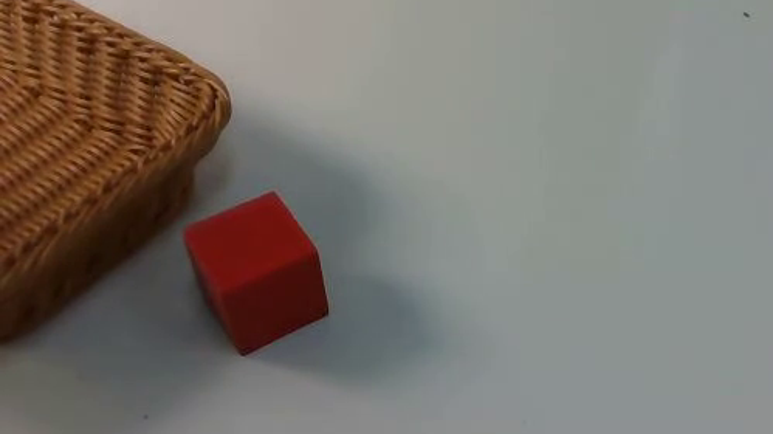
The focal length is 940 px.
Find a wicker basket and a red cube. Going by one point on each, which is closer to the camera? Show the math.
Wicker basket: pixel (112, 118), depth ≈ 55.5 cm
Red cube: pixel (256, 262), depth ≈ 44.2 cm
Compare the depths: 44.2 < 55.5
Closer: red cube
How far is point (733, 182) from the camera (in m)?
0.555
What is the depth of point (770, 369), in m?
0.467
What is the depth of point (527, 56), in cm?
63.4
